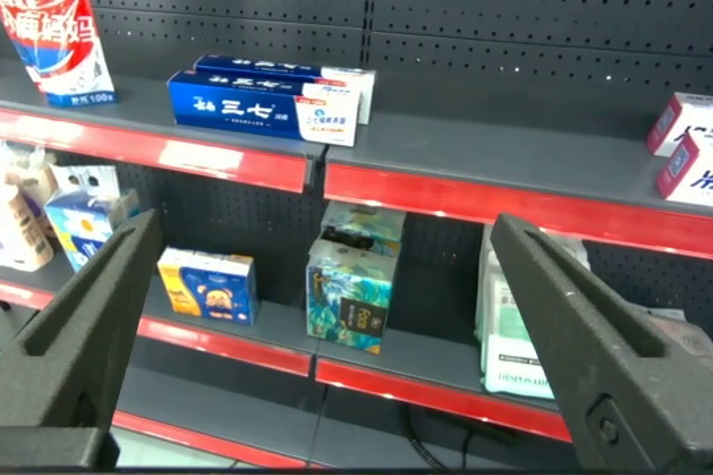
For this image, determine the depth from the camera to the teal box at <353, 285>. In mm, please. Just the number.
659

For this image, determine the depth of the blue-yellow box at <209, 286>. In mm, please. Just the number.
743

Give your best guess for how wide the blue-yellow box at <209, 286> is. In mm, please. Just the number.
162

